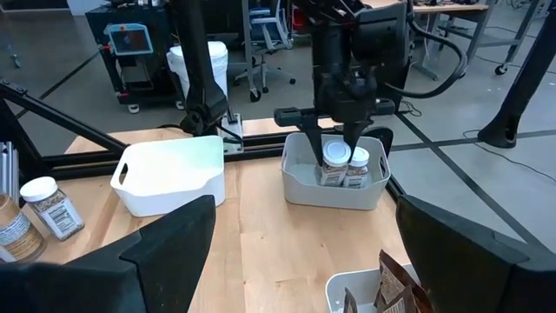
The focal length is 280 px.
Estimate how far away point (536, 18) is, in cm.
313.9
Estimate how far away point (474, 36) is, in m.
3.086
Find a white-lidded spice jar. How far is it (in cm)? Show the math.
Position in the image: (47, 199)
Opposite edges: (32, 180), (72, 233)
Span in the image = √((72 − 32)² + (233 − 180)²) = 66 px
Physical span ≈ 10.9 cm
Depth = focal length × physical span ÷ span in the image = 280 × 10.9 ÷ 66 = 46.2 cm
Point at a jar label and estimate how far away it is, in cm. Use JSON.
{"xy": [61, 217], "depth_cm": 46.0}
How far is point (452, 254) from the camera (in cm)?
7.6
